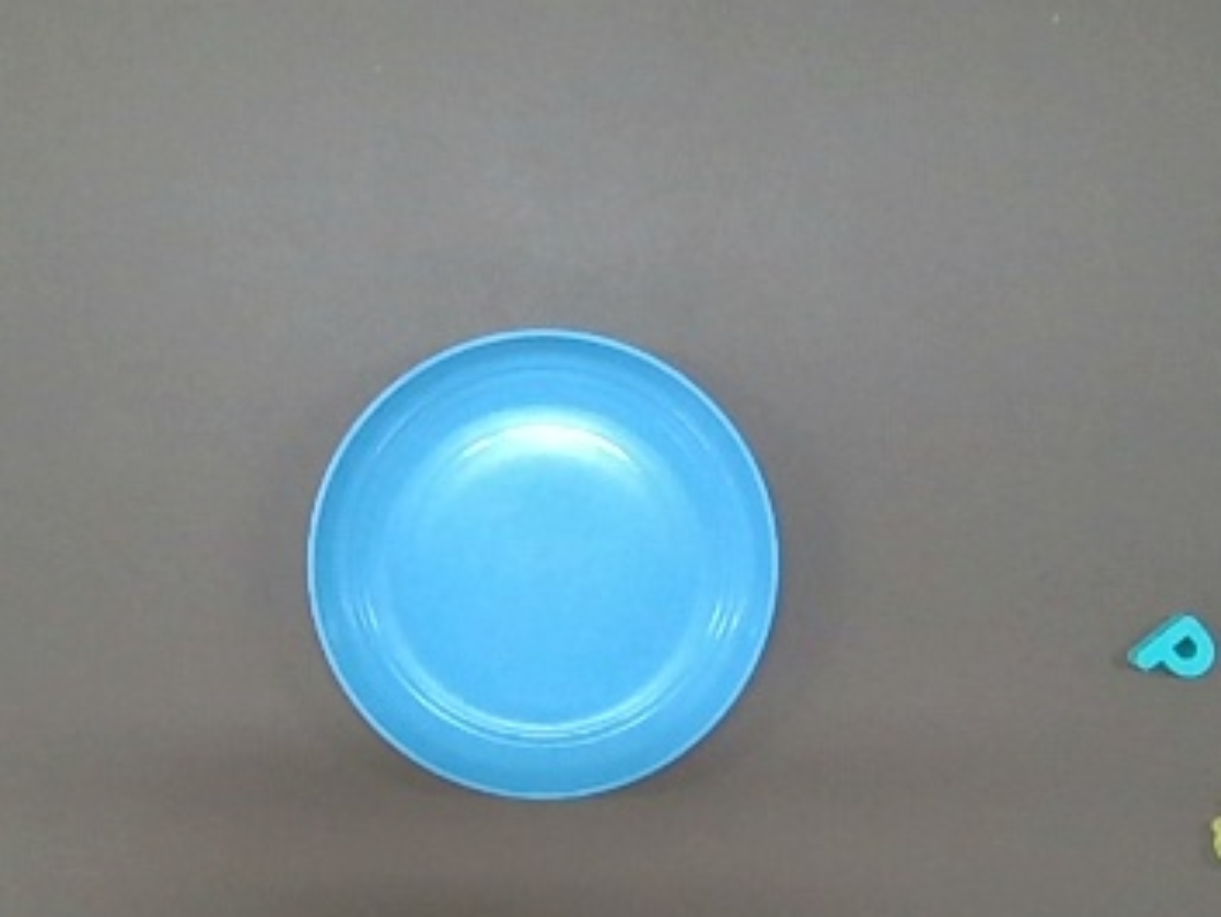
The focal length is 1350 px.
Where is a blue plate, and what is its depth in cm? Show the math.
Pixel: (541, 545)
Opposite edges: (309, 565), (776, 565)
Apparent span = 776 - 309 = 467 px
Actual span ≈ 19.6 cm
Depth = focal length × actual span / apparent span = 1350 × 19.6 / 467 = 56.7 cm
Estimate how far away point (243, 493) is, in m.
0.586
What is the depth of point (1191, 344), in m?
0.568
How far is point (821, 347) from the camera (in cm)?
57.2
